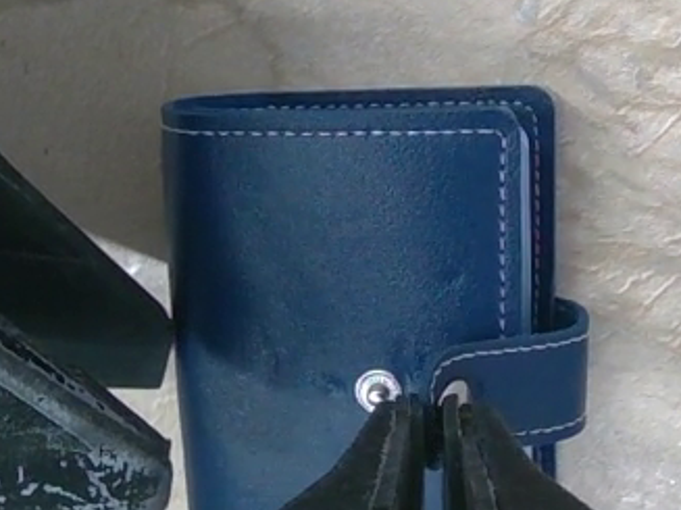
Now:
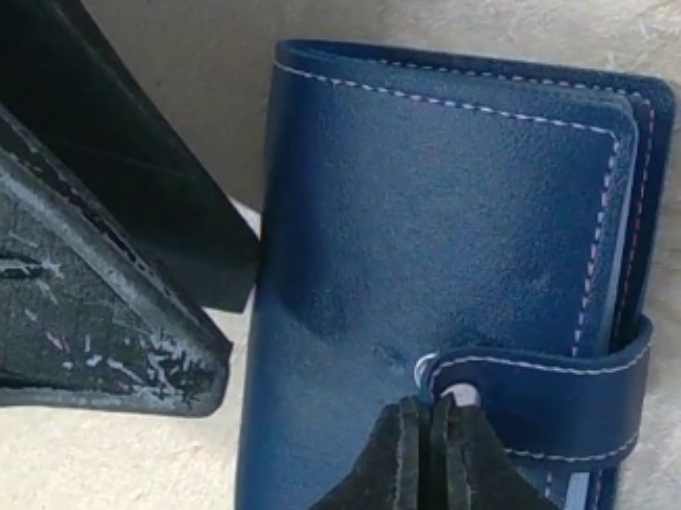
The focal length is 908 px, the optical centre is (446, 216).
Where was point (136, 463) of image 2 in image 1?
out of view
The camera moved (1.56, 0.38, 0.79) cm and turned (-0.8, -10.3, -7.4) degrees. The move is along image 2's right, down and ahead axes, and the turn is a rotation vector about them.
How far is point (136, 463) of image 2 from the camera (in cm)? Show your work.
In image 1: out of view, so can't triangulate
Depth by eye ≈ 22.4 cm
